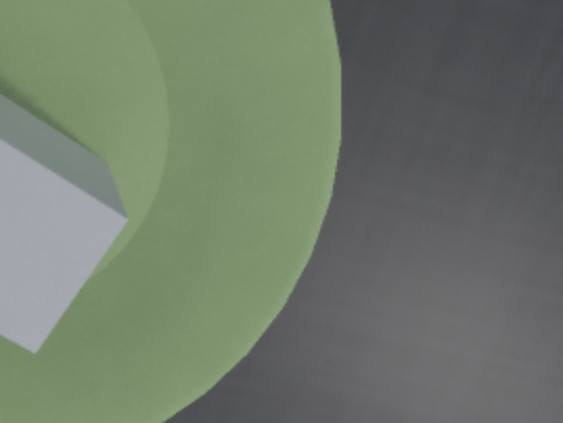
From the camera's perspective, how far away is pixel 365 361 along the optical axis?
0.256 metres

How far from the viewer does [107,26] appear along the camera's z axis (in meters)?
0.203

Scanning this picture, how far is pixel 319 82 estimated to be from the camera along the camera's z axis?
0.665ft

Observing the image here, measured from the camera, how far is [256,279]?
0.708 feet

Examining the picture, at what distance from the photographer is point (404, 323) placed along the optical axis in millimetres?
255

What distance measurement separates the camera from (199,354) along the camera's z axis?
0.217m

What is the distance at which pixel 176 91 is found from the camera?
0.211 meters

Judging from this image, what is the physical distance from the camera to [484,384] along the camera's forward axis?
27.0 cm

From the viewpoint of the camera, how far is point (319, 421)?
25.8 cm
